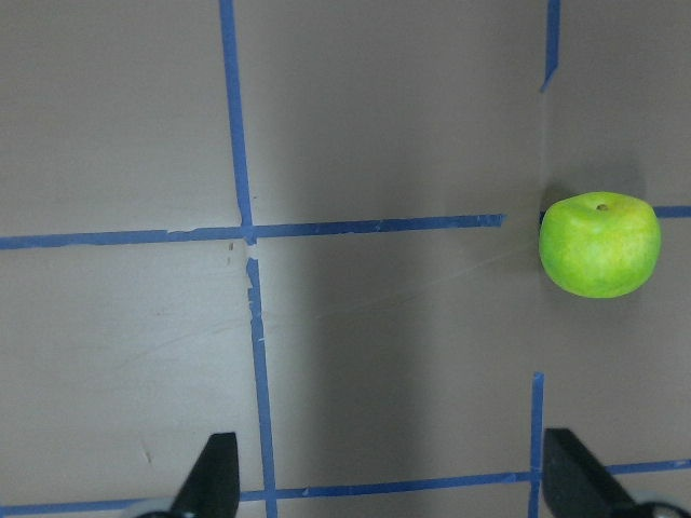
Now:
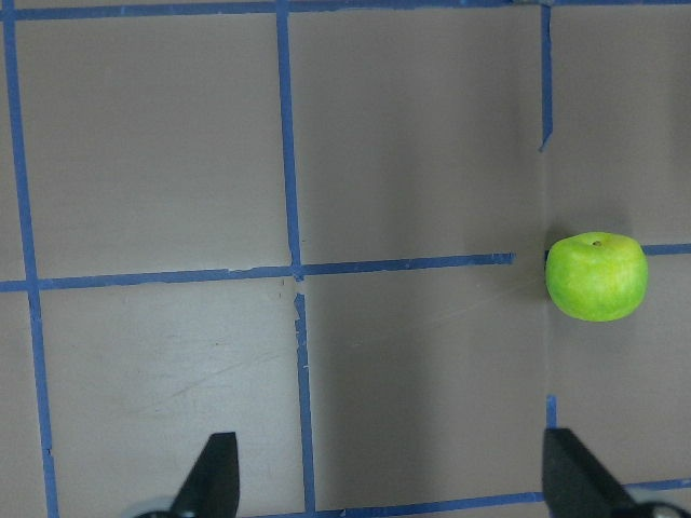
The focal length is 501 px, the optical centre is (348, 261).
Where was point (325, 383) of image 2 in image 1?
[283, 358]
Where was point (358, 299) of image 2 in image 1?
[321, 265]
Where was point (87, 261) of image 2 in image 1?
[3, 219]
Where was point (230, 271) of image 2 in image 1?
[169, 232]
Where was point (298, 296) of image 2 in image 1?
[250, 261]
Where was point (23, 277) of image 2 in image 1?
out of view
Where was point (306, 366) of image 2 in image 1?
[261, 339]
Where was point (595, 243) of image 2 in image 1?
[600, 207]
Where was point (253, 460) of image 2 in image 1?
[205, 438]
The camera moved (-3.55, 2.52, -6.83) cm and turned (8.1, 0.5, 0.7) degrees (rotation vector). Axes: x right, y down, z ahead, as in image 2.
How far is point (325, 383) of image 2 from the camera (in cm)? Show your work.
Match in image 1: (283, 358)
Lens distortion: small
Corrected for the turn = (283, 358) rotated by (-8.1, -0.5, -0.7) degrees = (278, 435)
Parallax in y = 435 - 383 = 52 px
Pixels from centre = 435 - 261 = 174 px
Depth = (focal length * move down - pixels from centre * move ahead) / parallax = (501 * 2.52 - 174 * (-6.83)) / 52 = (1262.52 - (-1188.42)) / 52 = 2450.94 / 52 = 47.1 cm
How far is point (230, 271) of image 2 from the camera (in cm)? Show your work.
Match in image 1: (169, 232)
Lens distortion: small
Corrected for the turn = (169, 232) rotated by (-8.1, -0.5, -0.7) degrees = (164, 305)
Parallax in x = 164 - 230 = -66 px
Pixels from centre = 164 - 348 = -184 px
Depth = (focal length * move right - pixels from centre * move ahead) / parallax = (501 * (-3.55) - (-184) * (-6.83)) / (-66) = (-1778.55 - 1256.72) / (-66) = -3035.27 / (-66) = 46.0 cm
